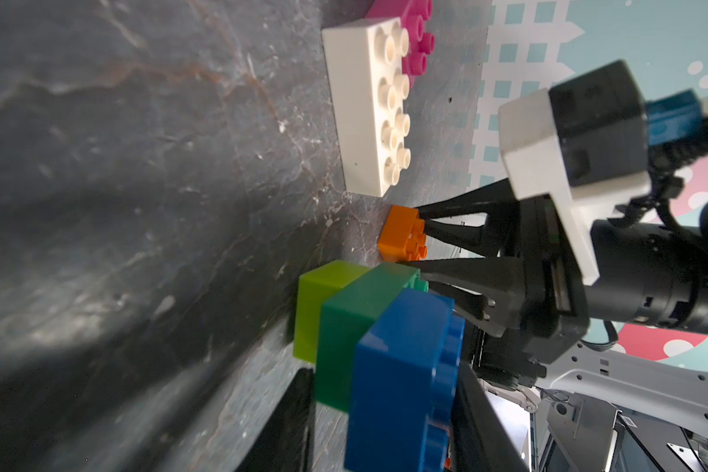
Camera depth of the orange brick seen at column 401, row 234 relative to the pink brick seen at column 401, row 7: farther.
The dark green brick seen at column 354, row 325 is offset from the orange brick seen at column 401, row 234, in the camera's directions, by 1 inch to the left, 1 inch down and 4 inches back.
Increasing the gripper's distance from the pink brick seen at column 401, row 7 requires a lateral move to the left.
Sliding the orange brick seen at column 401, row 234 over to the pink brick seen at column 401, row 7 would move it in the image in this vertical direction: up.
